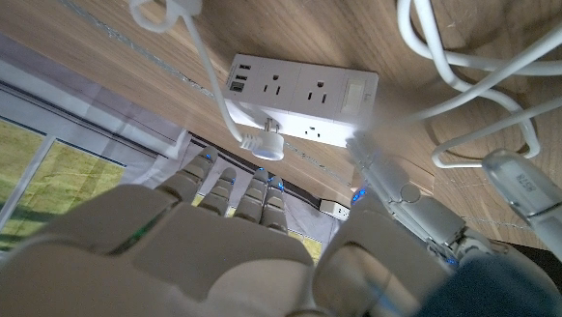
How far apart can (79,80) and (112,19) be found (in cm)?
28.8

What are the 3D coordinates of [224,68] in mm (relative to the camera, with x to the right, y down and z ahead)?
(-67, -98, 256)

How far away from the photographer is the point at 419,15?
138 millimetres

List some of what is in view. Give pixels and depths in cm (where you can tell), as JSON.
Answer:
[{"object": "white power adapter", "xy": [267, 143]}, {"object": "white power strip", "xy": [300, 89], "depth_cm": 20.3}]

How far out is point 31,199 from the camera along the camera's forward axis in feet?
1.214

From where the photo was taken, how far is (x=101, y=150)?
0.438 m

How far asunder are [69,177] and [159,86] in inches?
10.14

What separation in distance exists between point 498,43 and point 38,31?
20.59 inches

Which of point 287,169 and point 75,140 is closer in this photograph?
point 75,140

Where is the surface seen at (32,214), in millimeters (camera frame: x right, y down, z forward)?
(-441, 91, 369)

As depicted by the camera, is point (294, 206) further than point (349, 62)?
Yes

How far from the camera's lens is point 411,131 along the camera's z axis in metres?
0.265

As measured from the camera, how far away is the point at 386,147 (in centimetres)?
31.8

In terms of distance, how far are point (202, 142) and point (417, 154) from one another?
486 mm

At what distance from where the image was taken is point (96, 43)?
292mm

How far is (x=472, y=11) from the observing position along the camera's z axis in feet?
0.440

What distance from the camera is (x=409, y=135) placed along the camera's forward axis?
0.897 ft

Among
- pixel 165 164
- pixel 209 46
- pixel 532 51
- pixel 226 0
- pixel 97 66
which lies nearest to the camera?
pixel 532 51
